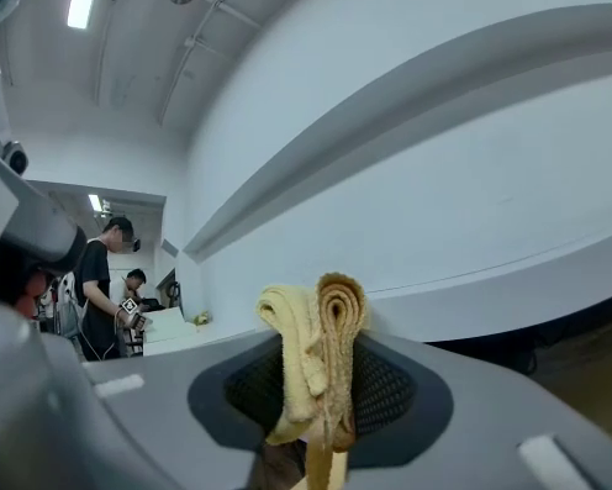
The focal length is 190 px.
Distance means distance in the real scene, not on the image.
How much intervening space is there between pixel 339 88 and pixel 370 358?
2.201ft

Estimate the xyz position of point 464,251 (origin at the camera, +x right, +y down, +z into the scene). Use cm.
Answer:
(40.8, 1.9, 38.4)

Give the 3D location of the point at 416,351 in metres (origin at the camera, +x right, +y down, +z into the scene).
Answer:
(0.049, 0.048, 0.069)

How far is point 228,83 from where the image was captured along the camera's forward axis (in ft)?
4.037

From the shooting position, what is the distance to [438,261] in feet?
1.419

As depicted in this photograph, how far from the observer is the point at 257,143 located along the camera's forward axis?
0.787m

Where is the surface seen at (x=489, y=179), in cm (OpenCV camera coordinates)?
(46.8, -16.8, 33.3)

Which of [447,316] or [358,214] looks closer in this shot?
[447,316]

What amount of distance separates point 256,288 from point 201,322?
35.29 inches

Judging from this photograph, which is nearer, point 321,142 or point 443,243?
point 443,243

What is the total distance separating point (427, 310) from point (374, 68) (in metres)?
0.622

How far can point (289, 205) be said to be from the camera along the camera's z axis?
2.880 ft

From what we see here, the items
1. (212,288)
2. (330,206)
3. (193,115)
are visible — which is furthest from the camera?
(193,115)

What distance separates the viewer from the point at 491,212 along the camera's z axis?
1.097ft

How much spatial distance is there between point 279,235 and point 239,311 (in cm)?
65.8

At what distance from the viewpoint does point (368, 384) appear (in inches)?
3.02

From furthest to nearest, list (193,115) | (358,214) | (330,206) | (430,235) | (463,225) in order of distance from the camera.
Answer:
(193,115) > (330,206) > (358,214) > (430,235) > (463,225)

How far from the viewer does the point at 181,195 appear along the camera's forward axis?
1902mm

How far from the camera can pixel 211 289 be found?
1.607 m

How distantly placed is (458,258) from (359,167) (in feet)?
1.440

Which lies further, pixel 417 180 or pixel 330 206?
pixel 330 206

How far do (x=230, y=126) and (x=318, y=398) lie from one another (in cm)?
138.4

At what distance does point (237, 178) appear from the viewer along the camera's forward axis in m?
0.911
